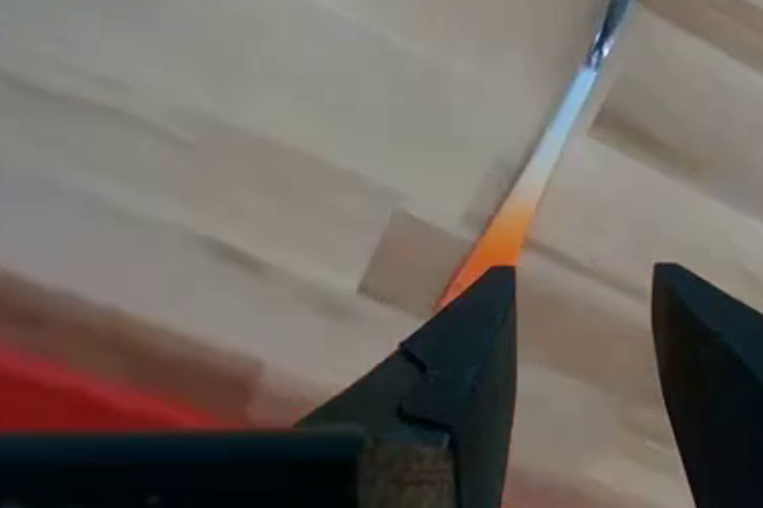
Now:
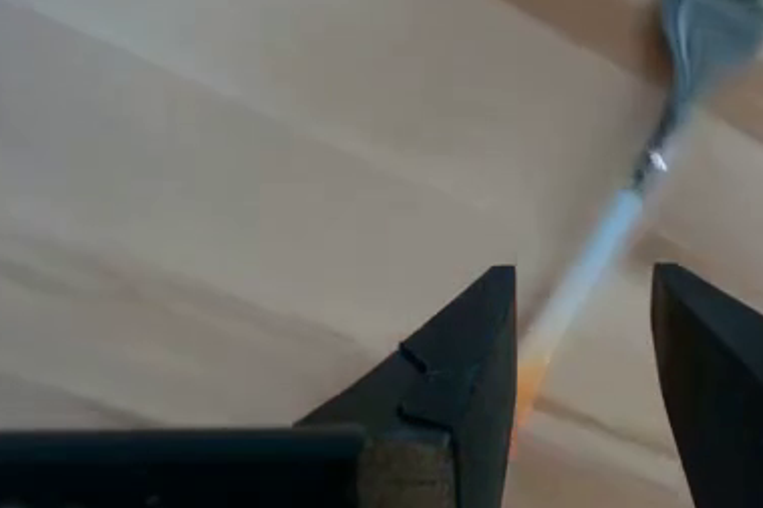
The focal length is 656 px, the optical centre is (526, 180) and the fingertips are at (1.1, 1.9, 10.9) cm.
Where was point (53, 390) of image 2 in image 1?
[157, 221]
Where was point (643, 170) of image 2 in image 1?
[596, 50]
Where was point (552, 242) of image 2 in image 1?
[532, 110]
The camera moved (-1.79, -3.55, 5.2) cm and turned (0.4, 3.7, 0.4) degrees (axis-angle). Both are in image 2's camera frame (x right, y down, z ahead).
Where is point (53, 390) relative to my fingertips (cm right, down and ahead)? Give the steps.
Same point in image 1: (157, 221)
Lens distortion: small
Corrected for the turn = (157, 221) rotated by (-0.4, -3.7, -0.4) degrees = (99, 230)
Parallax in y = 230 - 390 = -160 px
Pixels from centre = 230 - 180 = 50 px
Depth = (focal length · move down - pixels from centre · move ahead) / parallax = (656 · (-3.55) - 50 · 5.2) / (-160) = (-2328.8 - 260) / (-160) = -2588.8 / (-160) = 16.2 cm
Right of the camera ≈ -11.9 cm
Down from the camera ≈ 5.2 cm
Offset = (right, down, depth) - fingertips = (-11.9, 5.2, 16.2) - (1.1, 1.9, 10.9) = (-13.0, 3.3, 5.3) cm
Is that point where the fingertips would close? no
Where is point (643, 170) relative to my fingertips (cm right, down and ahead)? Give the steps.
Same point in image 1: (596, 50)
Lens distortion: small
Corrected for the turn = (596, 50) rotated by (-0.4, -3.7, -0.4) degrees = (552, 55)
Parallax in y = 55 - 170 = -115 px
Pixels from centre = 55 - 180 = -125 px
Depth = (focal length · move down - pixels from centre · move ahead) / parallax = (656 · (-3.55) - (-125) · 5.2) / (-115) = (-2328.8 - (-650)) / (-115) = -1678.8 / (-115) = 14.6 cm
Right of the camera = (x - centre x) · depth / focal length = (643 - 526) · 14.6 / 656 = 2.6 cm
Down from the camera = (y - centre y) · depth / focal length = (170 - 180) · 14.6 / 656 = -0.2 cm
Offset = (right, down, depth) - fingertips = (2.6, -0.2, 14.6) - (1.1, 1.9, 10.9) = (1.5, -2.1, 3.7) cm
Is that point where the fingertips would close? no
